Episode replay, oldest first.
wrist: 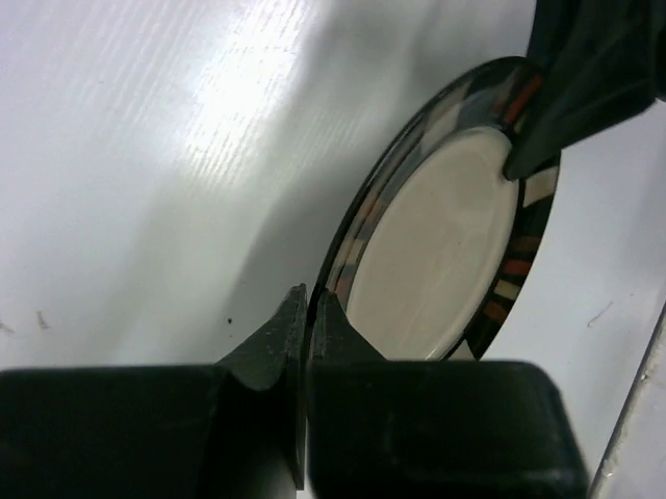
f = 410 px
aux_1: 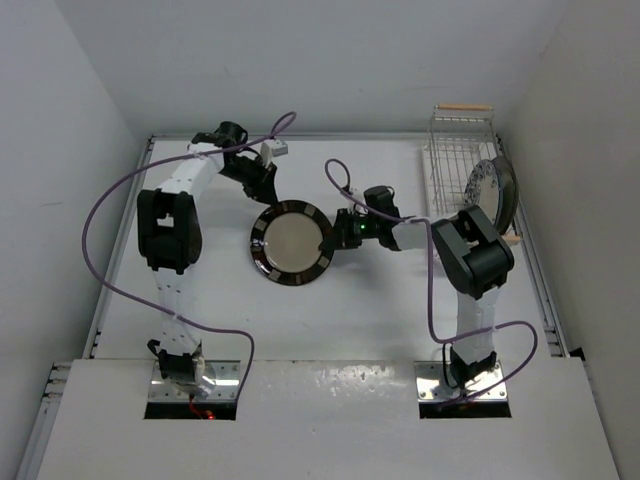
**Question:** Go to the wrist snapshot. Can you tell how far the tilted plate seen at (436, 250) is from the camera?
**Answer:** About 213mm.

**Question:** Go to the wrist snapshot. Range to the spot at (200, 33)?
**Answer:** About 210mm.

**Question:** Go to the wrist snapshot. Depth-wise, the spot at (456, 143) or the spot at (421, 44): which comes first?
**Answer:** The spot at (456, 143).

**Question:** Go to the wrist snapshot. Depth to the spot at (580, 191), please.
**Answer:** About 331mm.

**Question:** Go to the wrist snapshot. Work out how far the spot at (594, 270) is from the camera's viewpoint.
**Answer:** About 348mm.

